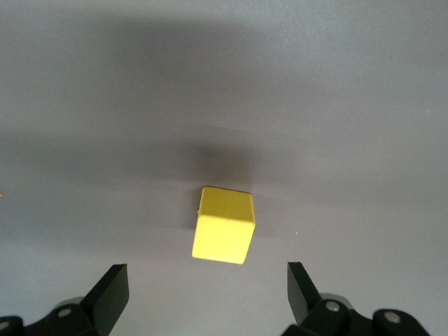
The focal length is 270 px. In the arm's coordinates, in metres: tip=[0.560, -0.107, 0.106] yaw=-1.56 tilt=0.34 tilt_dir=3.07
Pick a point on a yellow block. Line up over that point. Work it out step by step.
Yellow block: pixel (226, 217)
Going straight down, the gripper lands at: (216, 178)
Offset right in the image: about 0.011 m
Offset up in the image: about -0.014 m
Image right, in the arm's axes = (cos(yaw), sin(yaw)) = (cos(-1.56), sin(-1.56)) = (0.011, -1.000)
Image up, in the arm's axes = (-sin(yaw), cos(yaw)) = (1.000, 0.011)
Move = offset right * image right + offset up * image up = 0.011 * (0.011, -1.000) + (-0.014) * (1.000, 0.011) = (-0.014, -0.011) m
New position = tip + move = (0.560, -0.107) + (-0.014, -0.011) = (0.546, -0.118) m
Length of the move = sqrt((-0.014)^2 + (-0.011)^2) = 0.018 m
Lined up before the move (within 0.02 m)? 0.018 < 0.02, so yes
